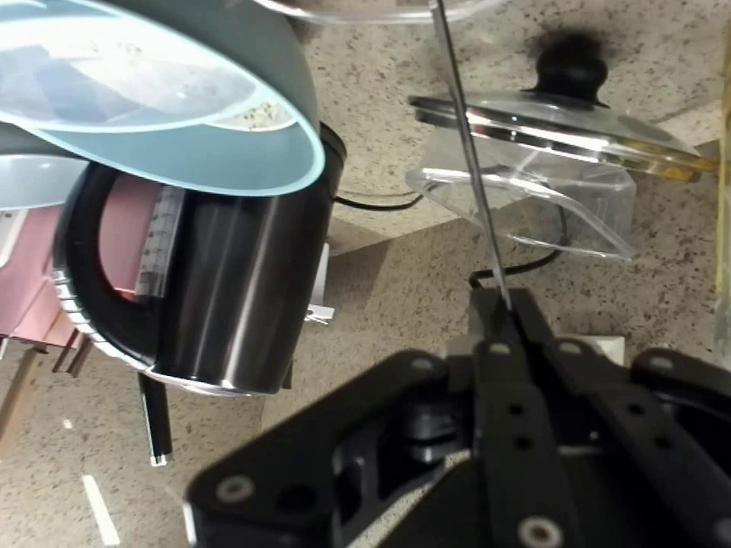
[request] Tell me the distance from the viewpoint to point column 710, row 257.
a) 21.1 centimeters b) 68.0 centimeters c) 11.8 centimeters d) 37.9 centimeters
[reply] d
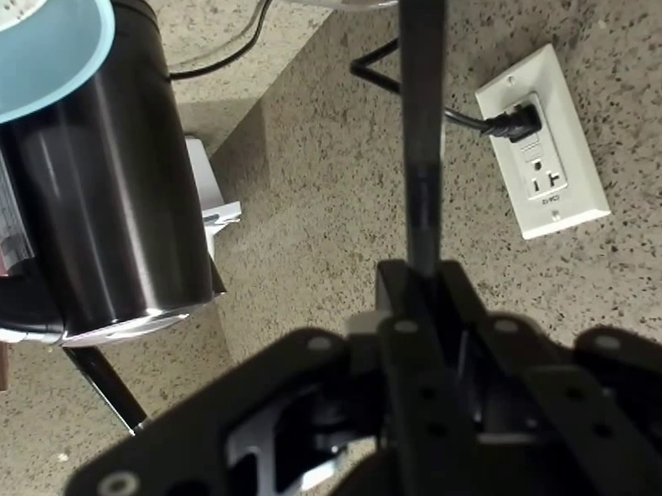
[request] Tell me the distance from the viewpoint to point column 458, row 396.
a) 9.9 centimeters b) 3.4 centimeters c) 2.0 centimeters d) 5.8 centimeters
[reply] a
